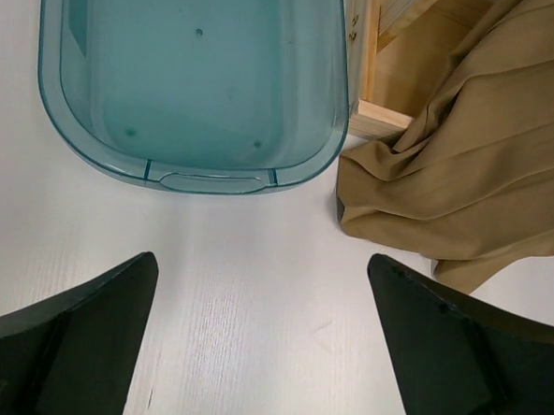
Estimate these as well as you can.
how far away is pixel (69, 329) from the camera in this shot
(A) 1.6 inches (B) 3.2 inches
(B)
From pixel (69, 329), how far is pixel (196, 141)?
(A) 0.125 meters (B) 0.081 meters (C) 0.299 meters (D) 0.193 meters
(C)
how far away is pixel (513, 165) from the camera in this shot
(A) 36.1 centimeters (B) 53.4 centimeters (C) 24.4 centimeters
(A)
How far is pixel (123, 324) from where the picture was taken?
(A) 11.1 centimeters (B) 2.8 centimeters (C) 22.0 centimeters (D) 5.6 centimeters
(A)
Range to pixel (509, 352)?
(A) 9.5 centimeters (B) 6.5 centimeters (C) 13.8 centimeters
(B)
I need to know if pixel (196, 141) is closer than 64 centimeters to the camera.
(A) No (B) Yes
(B)
